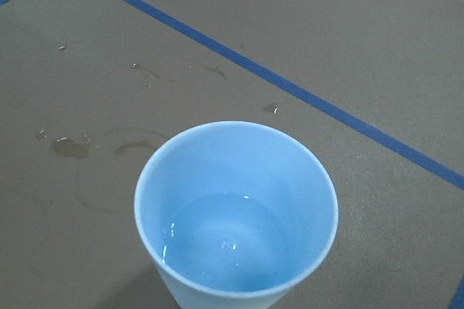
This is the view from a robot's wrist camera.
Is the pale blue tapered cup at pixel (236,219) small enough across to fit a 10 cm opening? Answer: yes
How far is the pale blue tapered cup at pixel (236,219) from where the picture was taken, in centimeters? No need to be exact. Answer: 23 cm
